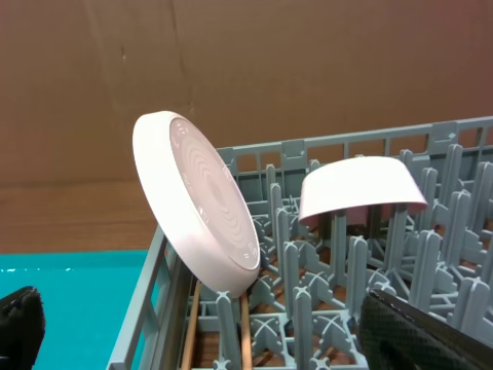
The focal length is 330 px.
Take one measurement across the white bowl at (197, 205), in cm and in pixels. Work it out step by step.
Physical span ≈ 16.3 cm
Edges: (152, 113), (241, 292)
Apparent span = √((241 − 152)² + (292 − 113)²) = 200 px
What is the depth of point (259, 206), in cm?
47.6
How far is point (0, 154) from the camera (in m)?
0.733
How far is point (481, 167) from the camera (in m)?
0.337
